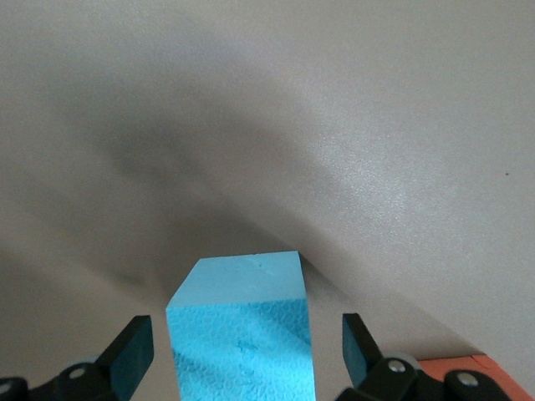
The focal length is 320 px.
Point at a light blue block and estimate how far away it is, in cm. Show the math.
Pixel: (238, 311)
Opposite edges: (171, 336), (308, 325)
Apparent size = sqrt((308 - 171)**2 + (336 - 325)**2) = 137 px
True size ~ 5.7 cm
Depth = focal length * true size / apparent size = 320 * 5.7 / 137 = 13.3 cm
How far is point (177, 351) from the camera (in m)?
0.134
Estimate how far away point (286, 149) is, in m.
0.178
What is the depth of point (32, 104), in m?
0.179
